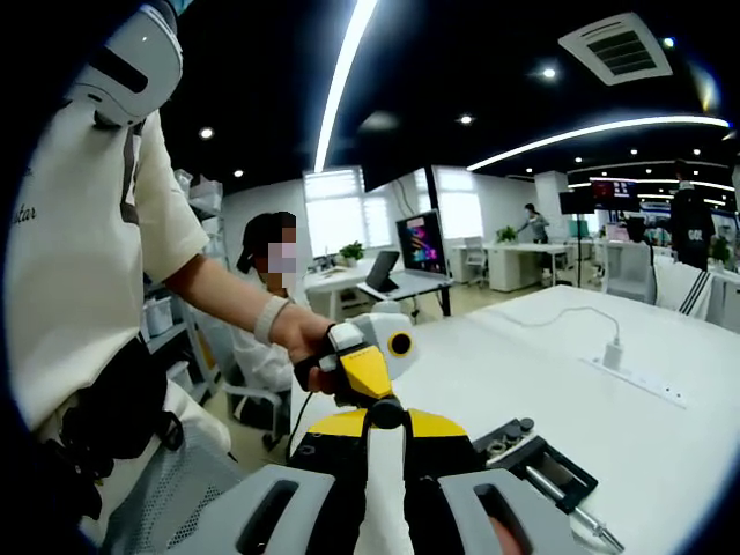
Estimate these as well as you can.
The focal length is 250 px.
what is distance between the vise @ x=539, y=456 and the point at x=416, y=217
87.5 cm
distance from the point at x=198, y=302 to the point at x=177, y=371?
154.7 cm
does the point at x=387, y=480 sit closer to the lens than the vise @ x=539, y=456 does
no
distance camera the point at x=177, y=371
119.7 cm
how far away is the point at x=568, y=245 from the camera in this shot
312.1 cm
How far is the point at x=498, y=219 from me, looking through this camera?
513.3 cm
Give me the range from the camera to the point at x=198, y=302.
29.2 cm
